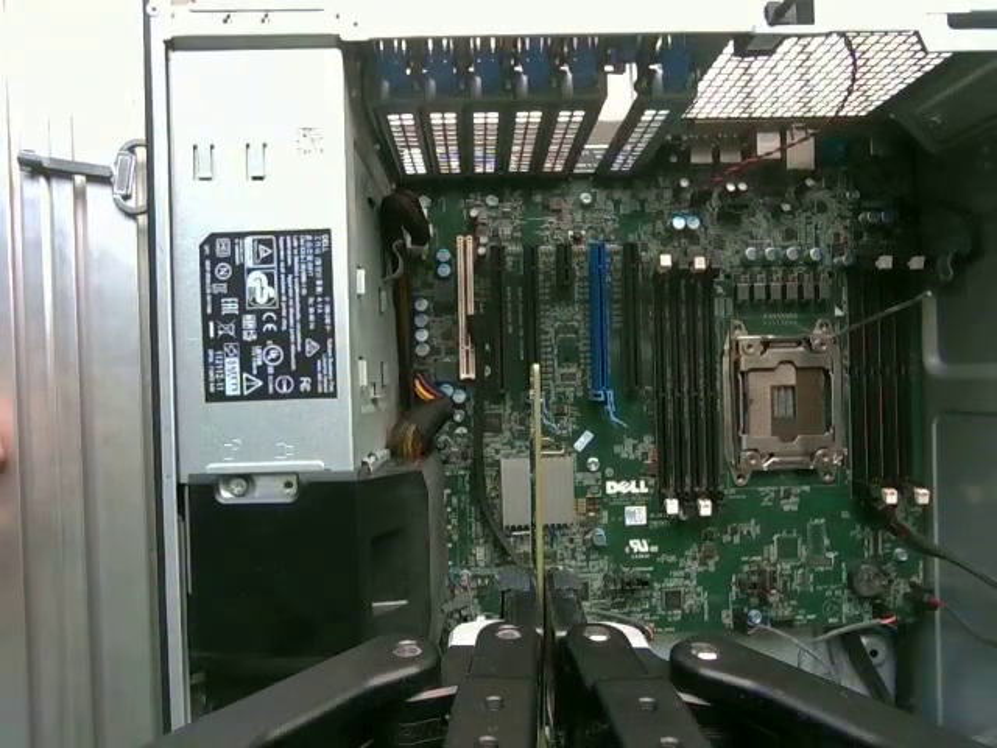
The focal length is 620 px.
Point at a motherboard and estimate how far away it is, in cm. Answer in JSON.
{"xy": [623, 530], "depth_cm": 38.2}
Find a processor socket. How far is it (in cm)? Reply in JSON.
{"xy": [782, 399], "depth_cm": 38.2}
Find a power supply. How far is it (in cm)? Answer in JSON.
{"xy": [267, 265], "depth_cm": 23.2}
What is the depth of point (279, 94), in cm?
23.1
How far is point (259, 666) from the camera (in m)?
0.231
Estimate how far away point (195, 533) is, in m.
0.230
